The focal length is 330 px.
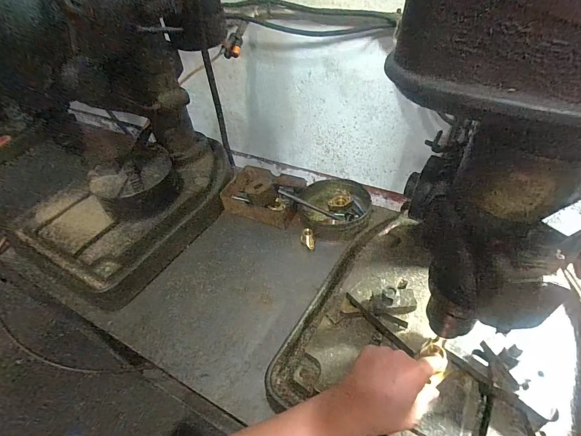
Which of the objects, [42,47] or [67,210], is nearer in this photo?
[42,47]

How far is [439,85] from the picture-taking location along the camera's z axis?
0.15 metres

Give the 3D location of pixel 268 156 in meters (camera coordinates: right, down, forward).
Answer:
(-0.115, -0.320, 1.703)

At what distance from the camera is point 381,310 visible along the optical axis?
1.408 ft

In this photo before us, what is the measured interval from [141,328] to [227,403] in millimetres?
218

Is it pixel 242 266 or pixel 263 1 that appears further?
pixel 263 1

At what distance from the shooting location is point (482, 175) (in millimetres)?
223

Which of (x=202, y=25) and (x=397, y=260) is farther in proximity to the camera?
(x=202, y=25)

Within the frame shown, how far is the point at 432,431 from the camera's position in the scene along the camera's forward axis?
1.228 ft

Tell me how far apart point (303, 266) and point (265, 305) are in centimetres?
11.1

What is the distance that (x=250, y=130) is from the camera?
1.65 metres

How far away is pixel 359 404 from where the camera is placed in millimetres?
324

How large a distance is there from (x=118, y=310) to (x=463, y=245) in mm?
598

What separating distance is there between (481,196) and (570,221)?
0.05 metres

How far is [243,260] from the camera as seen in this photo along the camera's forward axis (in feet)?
2.25

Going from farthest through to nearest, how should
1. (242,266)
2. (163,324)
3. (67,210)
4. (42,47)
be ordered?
(67,210)
(242,266)
(163,324)
(42,47)

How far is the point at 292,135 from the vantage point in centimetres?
153.6

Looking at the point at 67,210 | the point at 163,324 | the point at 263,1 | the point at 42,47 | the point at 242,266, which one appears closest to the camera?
the point at 42,47

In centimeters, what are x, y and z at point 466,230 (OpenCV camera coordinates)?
(13.4, 1.0, 24.9)

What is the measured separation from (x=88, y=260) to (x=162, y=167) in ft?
0.79

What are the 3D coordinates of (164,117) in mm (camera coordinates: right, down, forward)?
(-285, -228, 741)

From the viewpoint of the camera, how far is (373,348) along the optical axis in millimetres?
371

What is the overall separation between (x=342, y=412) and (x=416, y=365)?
0.293ft
